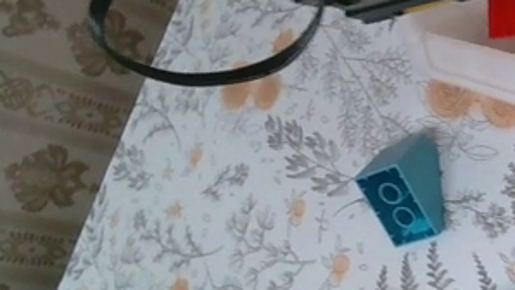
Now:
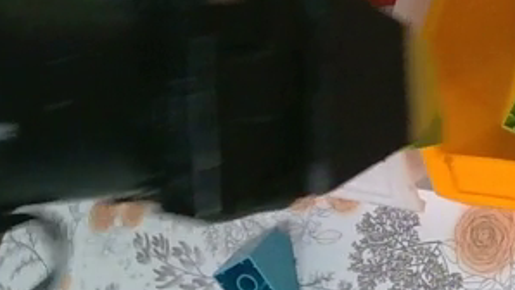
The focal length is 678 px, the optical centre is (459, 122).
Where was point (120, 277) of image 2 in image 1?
[250, 158]
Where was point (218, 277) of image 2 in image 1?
[360, 181]
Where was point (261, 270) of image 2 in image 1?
[408, 181]
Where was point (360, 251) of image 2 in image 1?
out of view
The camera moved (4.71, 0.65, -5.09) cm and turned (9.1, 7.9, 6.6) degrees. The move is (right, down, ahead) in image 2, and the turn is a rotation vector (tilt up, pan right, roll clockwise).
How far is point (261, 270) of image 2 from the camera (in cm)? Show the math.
Match in image 1: (408, 181)
Lens distortion: small
Corrected for the turn = (408, 181) rotated by (-9.1, -7.9, -6.6) degrees = (324, 306)
Shift in x = 324 - 261 = 63 px
Pixels from centre = 324 - 459 = -135 px
Depth = (focal length × move right - pixels from centre × move ahead) / shift = (678 × 4.71 - (-135) × (-5.09)) / 63 = (3193.38 - 687.15) / 63 = 2506.23 / 63 = 39.8 cm
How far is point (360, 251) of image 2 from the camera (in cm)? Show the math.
Match in image 1: out of view, so can't triangulate
Estimated depth ≈ 40.2 cm
